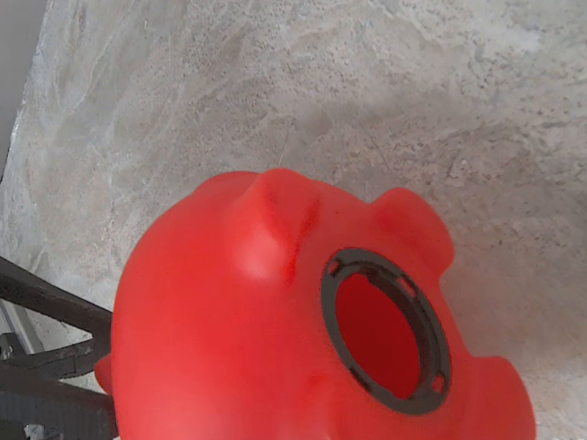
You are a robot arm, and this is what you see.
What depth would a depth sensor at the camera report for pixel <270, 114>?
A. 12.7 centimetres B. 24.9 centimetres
B. 24.9 centimetres
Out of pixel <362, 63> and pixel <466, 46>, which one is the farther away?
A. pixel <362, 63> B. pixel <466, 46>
A. pixel <362, 63>
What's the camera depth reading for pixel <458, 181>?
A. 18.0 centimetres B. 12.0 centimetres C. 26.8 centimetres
A. 18.0 centimetres
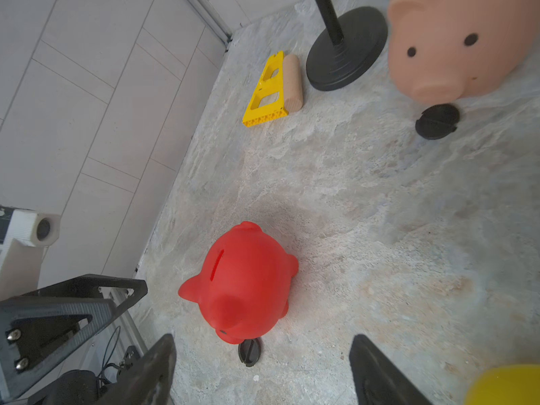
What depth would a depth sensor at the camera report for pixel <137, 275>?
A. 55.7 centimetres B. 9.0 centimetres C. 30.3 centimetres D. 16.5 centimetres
A. 55.7 centimetres
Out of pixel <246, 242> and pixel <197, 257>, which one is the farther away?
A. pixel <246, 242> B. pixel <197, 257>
B. pixel <197, 257>
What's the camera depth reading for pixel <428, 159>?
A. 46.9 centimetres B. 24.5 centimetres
B. 24.5 centimetres
